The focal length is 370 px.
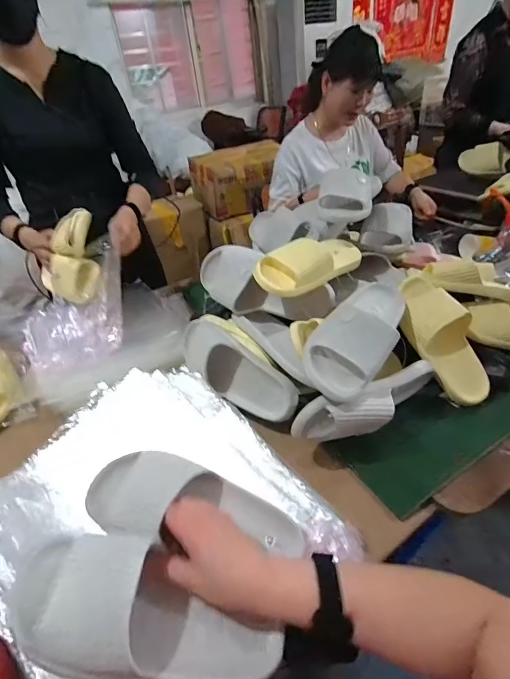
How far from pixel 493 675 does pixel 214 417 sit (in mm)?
435

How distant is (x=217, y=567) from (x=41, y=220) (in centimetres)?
107.3

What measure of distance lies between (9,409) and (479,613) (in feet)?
2.722

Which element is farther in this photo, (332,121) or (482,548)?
(332,121)

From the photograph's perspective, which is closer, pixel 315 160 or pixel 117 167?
pixel 117 167

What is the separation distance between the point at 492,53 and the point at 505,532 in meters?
2.032

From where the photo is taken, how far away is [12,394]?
0.771m

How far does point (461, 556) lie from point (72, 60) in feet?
5.977

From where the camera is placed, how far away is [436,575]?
368mm

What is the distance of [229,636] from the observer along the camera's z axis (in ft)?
1.188

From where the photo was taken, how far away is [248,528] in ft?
1.443

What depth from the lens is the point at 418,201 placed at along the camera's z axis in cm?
143.2

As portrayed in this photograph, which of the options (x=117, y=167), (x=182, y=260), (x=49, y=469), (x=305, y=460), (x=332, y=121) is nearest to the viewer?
(x=49, y=469)

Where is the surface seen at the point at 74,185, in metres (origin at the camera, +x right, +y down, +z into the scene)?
(-0.524, -0.448, 1.067)

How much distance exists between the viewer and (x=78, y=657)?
0.322 metres

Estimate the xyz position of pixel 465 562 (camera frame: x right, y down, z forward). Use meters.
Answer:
(0.664, 0.702, 1.154)

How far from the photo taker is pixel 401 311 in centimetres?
67.7

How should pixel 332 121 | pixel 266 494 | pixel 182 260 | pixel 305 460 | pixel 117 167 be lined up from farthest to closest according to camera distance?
1. pixel 182 260
2. pixel 332 121
3. pixel 117 167
4. pixel 305 460
5. pixel 266 494

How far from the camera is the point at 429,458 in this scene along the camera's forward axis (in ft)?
2.091

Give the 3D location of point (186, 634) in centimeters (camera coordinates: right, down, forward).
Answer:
(-6.6, 28.6, 35.5)

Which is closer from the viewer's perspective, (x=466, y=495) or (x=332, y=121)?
(x=466, y=495)

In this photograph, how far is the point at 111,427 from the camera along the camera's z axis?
594 mm

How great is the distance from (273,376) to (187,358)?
0.669 feet
